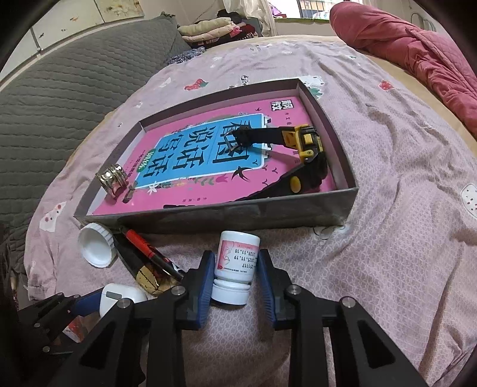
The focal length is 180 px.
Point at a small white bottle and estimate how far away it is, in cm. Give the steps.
Position in the image: (235, 262)
Endpoints: (215, 264), (254, 271)
Size in the image = √((254 - 215)² + (271 - 264)²) = 40 px
Actual size ≈ 2.4 cm
Depth = focal length · actual size / size in the image = 180 · 2.4 / 40 = 10.8 cm
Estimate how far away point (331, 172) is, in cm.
13.3
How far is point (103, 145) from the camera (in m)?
0.344
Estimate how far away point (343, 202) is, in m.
0.096
